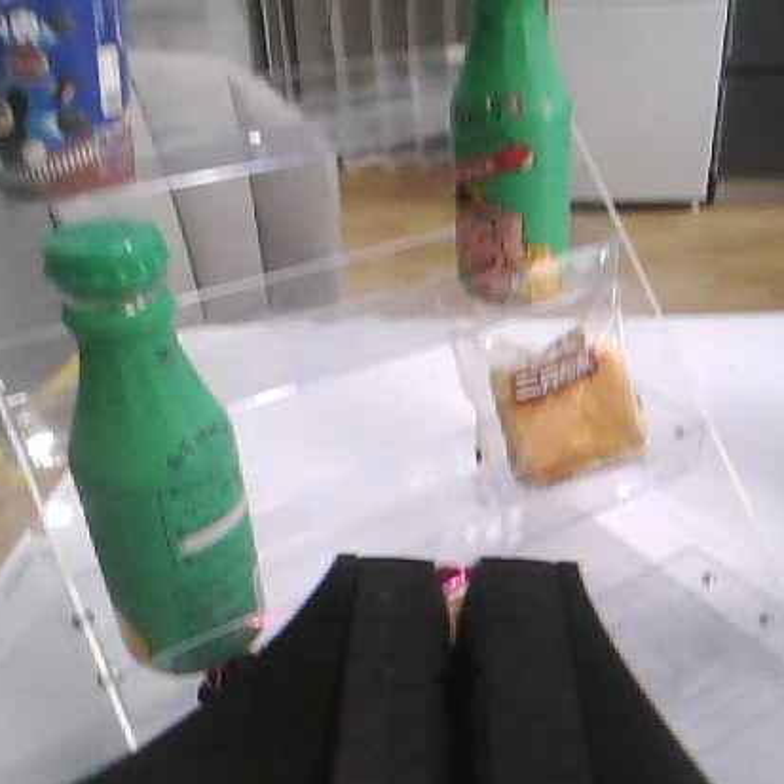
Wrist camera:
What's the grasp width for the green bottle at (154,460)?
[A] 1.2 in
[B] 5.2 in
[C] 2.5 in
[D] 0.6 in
C
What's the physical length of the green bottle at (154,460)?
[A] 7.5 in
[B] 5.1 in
A
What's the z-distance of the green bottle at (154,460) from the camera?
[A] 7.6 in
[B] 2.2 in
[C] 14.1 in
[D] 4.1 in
C
